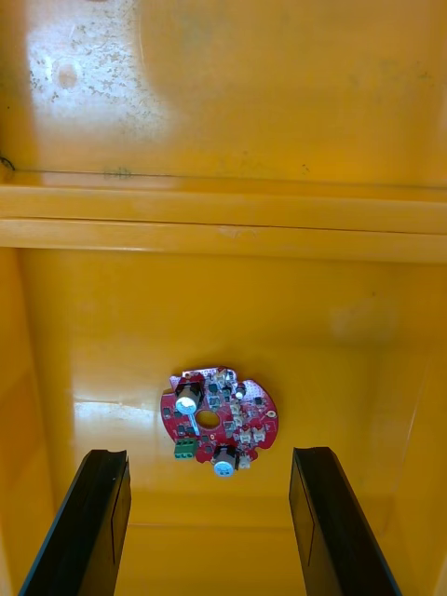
Operator: Guess how far the surface at (311, 270) is from the lens. Reply in plain English.
Robot: The surface at (311, 270) appears at a camera distance of 253 mm.
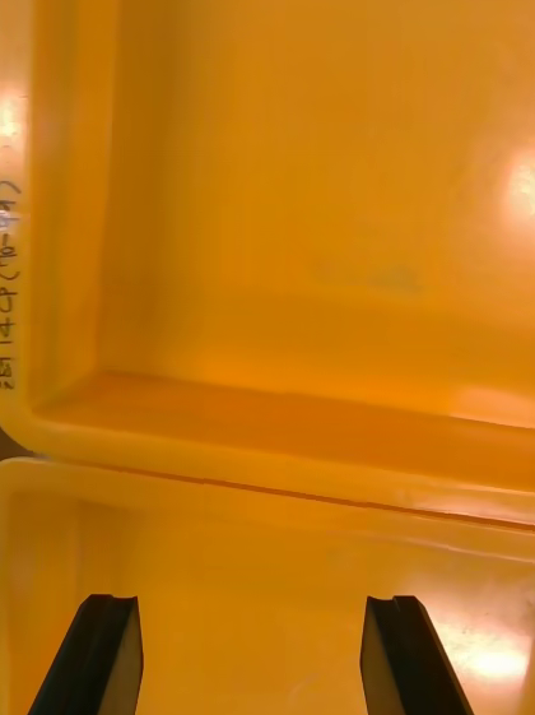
Operator: Guess how far the surface at (293, 105) is from the lens. Reply in plain English.
Robot: The surface at (293, 105) appears at a camera distance of 226 mm.
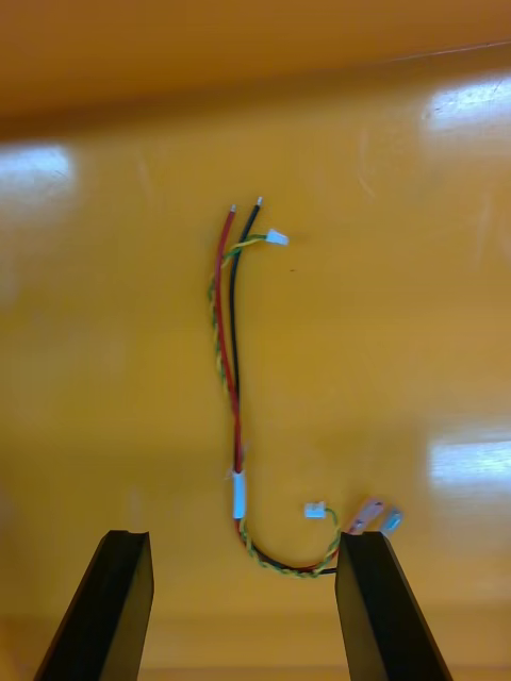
Operator: Guess how far the surface at (439, 610) is from the lens. Reply in plain English.
Robot: The surface at (439, 610) appears at a camera distance of 198 mm.
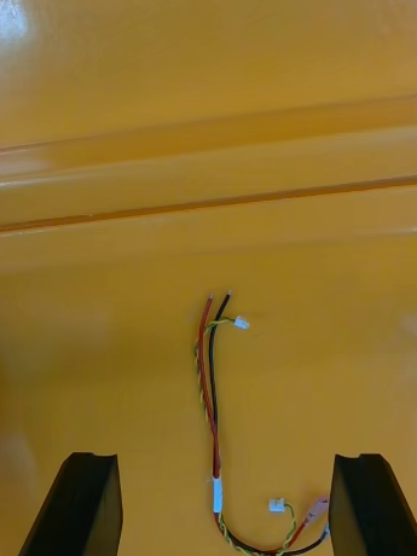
Operator: Guess how far the surface at (324, 237) is from the lens. Reply in plain English.
Robot: The surface at (324, 237) appears at a camera distance of 144 mm.
